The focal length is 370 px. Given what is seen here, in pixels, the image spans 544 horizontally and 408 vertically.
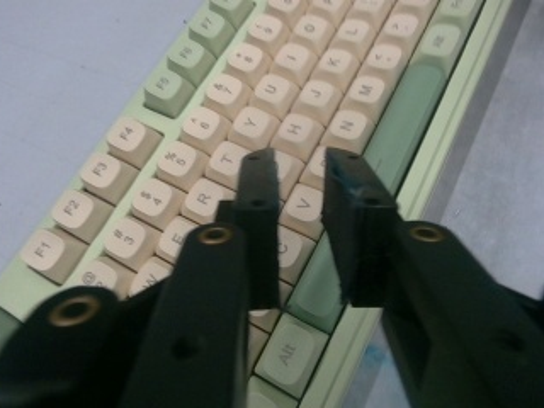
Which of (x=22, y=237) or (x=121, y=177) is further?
(x=22, y=237)

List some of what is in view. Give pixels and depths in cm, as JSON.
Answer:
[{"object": "green spacebar", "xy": [396, 128], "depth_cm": 14.5}]

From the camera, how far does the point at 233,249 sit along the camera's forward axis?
0.074 metres

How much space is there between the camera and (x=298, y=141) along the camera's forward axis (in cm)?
14.9

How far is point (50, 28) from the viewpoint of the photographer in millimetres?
266

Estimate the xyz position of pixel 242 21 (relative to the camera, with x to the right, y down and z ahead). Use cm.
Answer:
(-1.5, -9.1, 18.3)

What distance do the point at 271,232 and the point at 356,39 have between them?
120 millimetres

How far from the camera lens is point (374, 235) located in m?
0.082

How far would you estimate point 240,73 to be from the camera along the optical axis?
0.166 m

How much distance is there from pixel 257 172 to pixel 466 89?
0.111 m

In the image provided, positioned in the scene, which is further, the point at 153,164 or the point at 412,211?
the point at 153,164

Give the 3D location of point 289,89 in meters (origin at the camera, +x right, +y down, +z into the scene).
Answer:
(0.008, -0.050, 0.161)

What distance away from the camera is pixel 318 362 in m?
0.125

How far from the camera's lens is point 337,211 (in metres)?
0.095

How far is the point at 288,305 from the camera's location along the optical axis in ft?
0.425

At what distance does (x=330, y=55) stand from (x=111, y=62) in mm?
151

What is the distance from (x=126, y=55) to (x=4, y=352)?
0.225m
